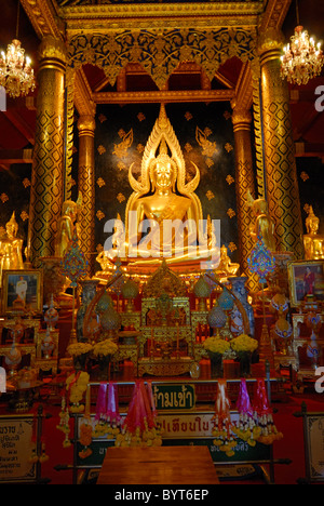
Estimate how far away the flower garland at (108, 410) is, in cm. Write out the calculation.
Opposite edges: (112, 382), (104, 437)
Physical size ≈ 26.8 cm
Size in pixels = √((112 − 104)² + (437 − 382)²) = 56 px
Focal length ≈ 390 px
Distance = focal length × physical size / size in pixels = 390 × 26.8 / 56 = 186.6 cm
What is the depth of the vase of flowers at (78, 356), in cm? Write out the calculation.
Opposite edges: (80, 342), (80, 370)
Physical size ≈ 21.9 cm
Size in pixels = 370 − 342 = 28 px
Distance = focal length × physical size / size in pixels = 390 × 21.9 / 28 = 305.0 cm
